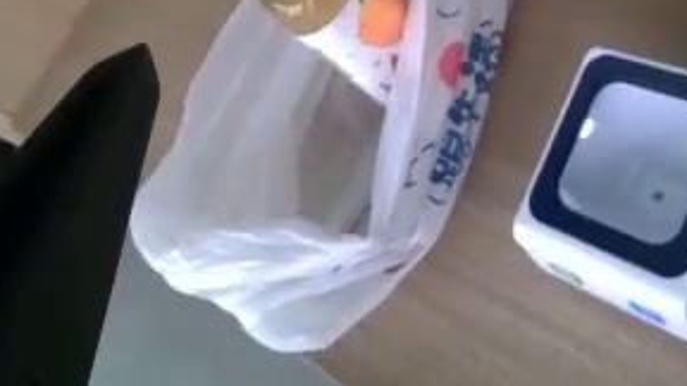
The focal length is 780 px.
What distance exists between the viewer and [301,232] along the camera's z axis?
40.2 cm

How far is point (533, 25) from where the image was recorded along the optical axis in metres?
0.468

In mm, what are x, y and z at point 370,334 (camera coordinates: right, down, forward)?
(17, 79, 453)

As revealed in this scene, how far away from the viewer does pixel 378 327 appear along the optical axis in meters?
0.452

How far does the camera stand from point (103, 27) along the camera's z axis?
75.2cm

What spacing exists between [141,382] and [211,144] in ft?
3.924

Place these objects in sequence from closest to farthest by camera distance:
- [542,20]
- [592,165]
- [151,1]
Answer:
1. [592,165]
2. [542,20]
3. [151,1]

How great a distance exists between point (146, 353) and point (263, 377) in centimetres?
30.8

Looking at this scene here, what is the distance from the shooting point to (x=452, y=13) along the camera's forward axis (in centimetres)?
43.1

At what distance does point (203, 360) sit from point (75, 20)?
0.871 meters

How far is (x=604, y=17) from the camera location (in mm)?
440

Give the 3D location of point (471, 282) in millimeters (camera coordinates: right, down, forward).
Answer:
(70, 47, 427)

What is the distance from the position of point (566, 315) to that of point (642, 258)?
0.247 ft

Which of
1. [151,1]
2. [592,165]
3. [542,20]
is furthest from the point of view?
[151,1]

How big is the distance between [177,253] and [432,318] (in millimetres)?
141

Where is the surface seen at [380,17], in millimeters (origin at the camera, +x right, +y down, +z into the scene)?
(21, -97, 421)

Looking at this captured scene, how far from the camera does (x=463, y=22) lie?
441mm

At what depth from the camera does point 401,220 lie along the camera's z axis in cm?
43.4

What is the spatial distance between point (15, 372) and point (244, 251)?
1.085 ft

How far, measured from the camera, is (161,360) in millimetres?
1576

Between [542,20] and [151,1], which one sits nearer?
[542,20]
